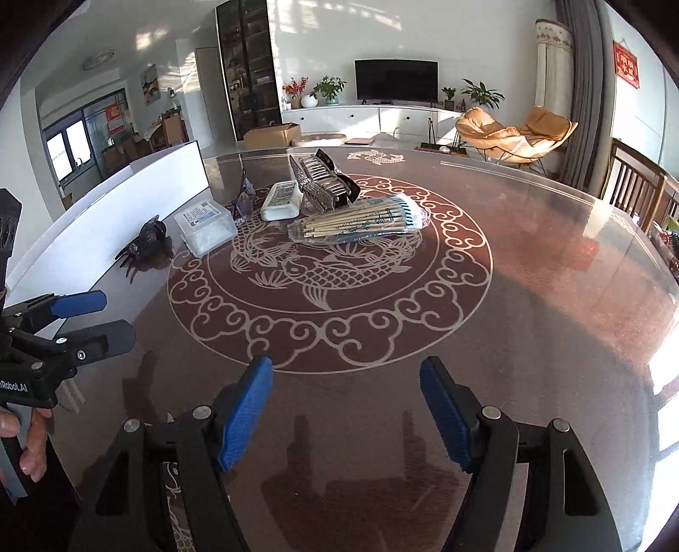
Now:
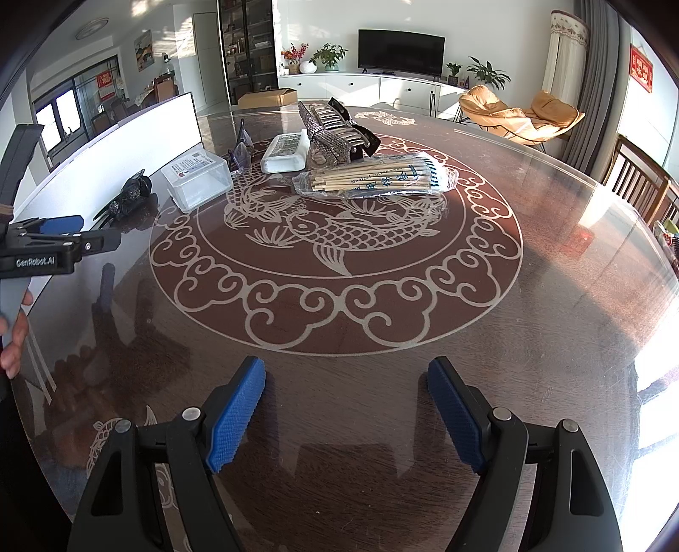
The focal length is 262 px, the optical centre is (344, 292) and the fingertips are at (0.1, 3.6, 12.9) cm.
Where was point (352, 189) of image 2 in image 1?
[337, 234]
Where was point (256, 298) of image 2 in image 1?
[256, 330]
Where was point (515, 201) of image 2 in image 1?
[493, 229]
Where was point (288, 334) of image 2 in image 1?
[280, 357]
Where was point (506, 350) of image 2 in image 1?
[464, 367]
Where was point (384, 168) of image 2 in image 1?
[364, 213]
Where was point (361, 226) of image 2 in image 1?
[343, 267]
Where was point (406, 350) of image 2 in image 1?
[372, 369]
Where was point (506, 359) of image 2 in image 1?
[463, 374]
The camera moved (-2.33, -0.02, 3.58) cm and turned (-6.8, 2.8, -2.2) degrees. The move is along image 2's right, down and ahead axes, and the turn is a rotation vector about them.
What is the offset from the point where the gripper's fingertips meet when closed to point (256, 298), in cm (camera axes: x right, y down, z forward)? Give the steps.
Same point in image 1: (256, 330)
Lens distortion: too large to triangulate
Estimated depth ≈ 14.8 cm
Right of the camera ≈ -5.2 cm
Down from the camera ≈ 0.4 cm
From the fingertips = (right, down, depth) − fingertips = (-5.2, 0.4, 14.8) − (0.1, 3.6, 12.9) = (-5.3, -3.2, 1.9) cm
If I closed now, would that point be between the fingertips? no
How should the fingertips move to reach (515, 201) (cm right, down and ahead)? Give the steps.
Same point in image 1: (493, 229)
Lens distortion: too large to triangulate
Estimated depth ≈ 22.4 cm
Right of the camera ≈ 18.4 cm
Down from the camera ≈ -9.7 cm
From the fingertips = (right, down, depth) − fingertips = (18.4, -9.7, 22.4) − (0.1, 3.6, 12.9) = (18.3, -13.3, 9.5) cm
If I closed now, would that point be between the fingertips? no
